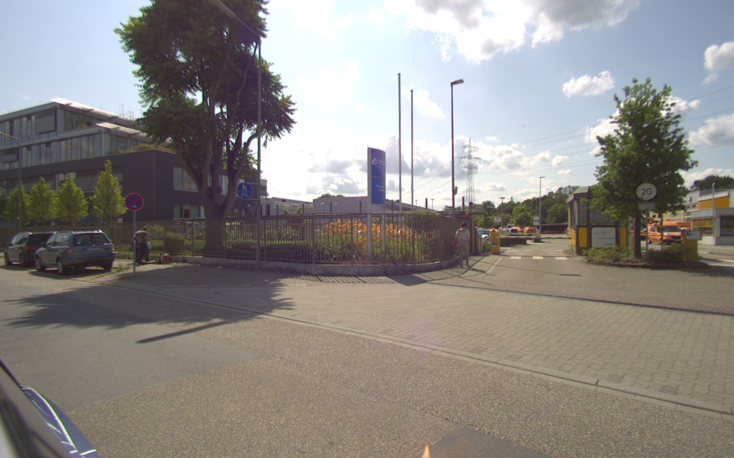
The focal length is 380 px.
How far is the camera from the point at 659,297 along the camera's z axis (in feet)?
26.6

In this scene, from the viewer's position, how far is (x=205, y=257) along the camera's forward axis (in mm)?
16350

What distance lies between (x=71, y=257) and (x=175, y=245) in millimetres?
4224

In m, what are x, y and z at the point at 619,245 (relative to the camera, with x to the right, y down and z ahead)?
(12.08, 0.76, 18.61)

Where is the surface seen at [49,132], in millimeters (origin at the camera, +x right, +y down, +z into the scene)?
(-37113, -10970, 44394)

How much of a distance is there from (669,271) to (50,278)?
2231cm

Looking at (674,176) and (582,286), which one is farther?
(674,176)

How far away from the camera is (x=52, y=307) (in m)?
7.96

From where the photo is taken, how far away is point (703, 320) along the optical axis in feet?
20.4

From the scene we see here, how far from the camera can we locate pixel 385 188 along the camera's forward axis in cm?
1428

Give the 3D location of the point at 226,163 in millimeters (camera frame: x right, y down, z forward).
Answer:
(-6825, -3103, 18495)

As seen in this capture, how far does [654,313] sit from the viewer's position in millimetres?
6752

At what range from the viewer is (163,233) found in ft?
61.0

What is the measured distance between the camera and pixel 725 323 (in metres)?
5.98

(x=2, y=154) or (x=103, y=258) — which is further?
(x=2, y=154)

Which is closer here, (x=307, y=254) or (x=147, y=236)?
(x=307, y=254)

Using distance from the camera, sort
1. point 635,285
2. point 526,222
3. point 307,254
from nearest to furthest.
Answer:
point 635,285 < point 307,254 < point 526,222

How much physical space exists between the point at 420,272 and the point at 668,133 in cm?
1072

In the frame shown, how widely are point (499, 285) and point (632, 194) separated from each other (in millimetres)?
8501

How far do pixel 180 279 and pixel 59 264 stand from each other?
6.24 meters

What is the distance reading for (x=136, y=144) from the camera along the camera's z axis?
44398 mm

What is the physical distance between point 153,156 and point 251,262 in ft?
96.6

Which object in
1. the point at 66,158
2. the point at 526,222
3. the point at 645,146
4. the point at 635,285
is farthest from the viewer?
the point at 526,222
